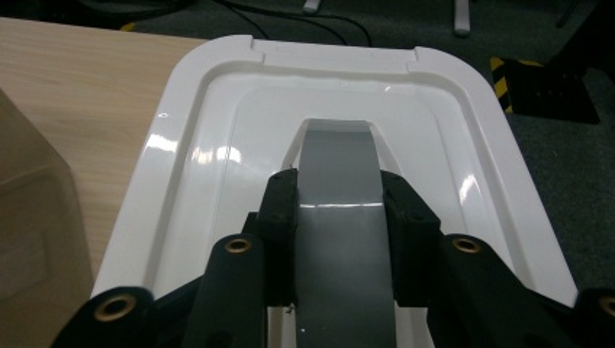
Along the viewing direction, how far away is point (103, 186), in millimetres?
298 millimetres.

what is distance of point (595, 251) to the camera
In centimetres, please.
95.0 centimetres.

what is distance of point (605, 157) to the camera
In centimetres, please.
114.2 centimetres.

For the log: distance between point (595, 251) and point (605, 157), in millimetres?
413 millimetres.

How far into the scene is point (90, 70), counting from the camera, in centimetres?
39.3 centimetres.

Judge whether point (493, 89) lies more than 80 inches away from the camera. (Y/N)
N.

